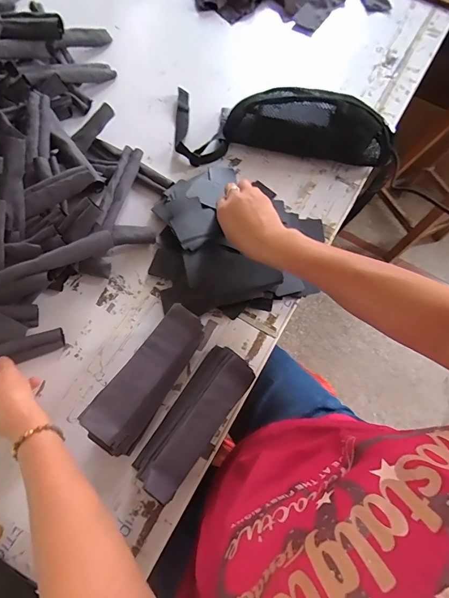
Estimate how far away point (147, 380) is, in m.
0.43
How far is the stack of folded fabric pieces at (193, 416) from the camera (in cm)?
45.0
